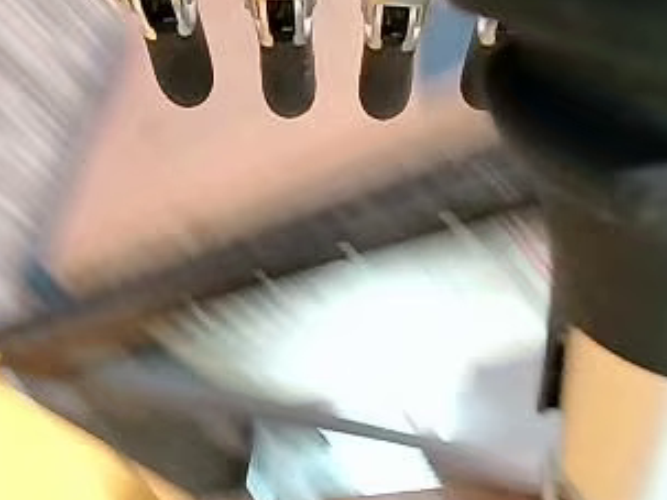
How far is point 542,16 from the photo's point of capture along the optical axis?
2.35 inches

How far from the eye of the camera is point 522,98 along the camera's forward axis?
7.4 centimetres

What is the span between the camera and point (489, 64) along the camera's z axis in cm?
8.1

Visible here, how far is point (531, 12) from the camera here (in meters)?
0.06

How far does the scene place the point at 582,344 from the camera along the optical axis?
0.349ft

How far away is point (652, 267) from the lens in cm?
7.5
